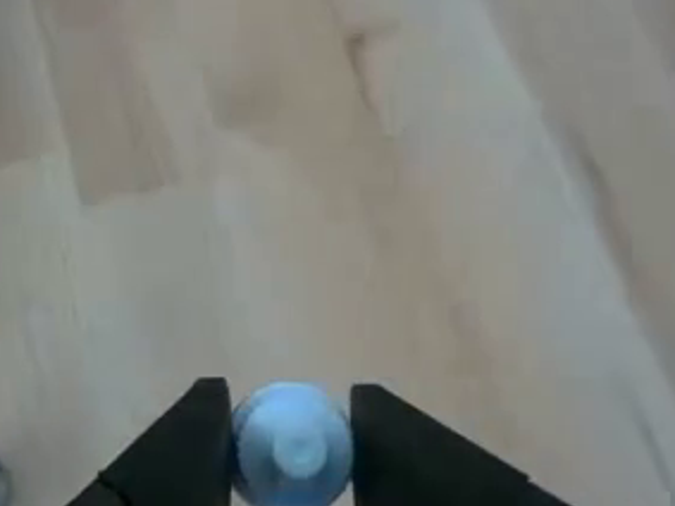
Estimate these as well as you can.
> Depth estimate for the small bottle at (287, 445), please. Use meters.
0.094
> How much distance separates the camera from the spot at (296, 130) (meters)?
0.211
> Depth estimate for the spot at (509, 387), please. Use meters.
0.193
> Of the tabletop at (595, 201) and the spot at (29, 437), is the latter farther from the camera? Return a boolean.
False
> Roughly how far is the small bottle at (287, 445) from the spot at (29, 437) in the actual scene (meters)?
0.107
